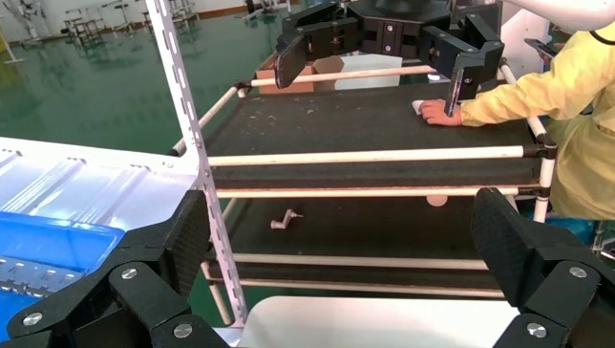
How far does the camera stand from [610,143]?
1.032 metres

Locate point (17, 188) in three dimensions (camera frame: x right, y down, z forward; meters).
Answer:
(-0.441, 0.023, 0.635)

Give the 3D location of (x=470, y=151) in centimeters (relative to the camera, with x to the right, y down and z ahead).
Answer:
(41.8, -5.8, 105.8)

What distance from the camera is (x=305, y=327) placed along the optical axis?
73.6 cm

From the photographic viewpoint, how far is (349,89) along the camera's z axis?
65.76 inches

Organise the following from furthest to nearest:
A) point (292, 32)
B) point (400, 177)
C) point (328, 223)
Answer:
point (328, 223) > point (400, 177) > point (292, 32)

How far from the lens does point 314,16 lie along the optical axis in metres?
0.313

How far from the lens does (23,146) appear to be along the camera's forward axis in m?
0.718

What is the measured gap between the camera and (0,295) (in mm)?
463

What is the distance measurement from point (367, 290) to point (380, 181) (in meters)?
0.388

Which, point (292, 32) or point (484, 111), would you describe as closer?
point (292, 32)

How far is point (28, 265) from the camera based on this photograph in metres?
0.480

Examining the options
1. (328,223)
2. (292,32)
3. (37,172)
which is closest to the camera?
(292,32)

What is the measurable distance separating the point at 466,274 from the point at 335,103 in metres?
0.747

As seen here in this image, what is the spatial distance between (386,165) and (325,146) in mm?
211

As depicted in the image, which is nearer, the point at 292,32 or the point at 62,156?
the point at 292,32

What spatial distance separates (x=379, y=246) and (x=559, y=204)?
562mm

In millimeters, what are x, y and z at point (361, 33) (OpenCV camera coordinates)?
(41, -105, 312)

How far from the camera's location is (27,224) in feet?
1.497

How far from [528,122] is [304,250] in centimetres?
80.9

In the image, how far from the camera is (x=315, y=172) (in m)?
1.169

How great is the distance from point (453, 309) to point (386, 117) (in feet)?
2.521
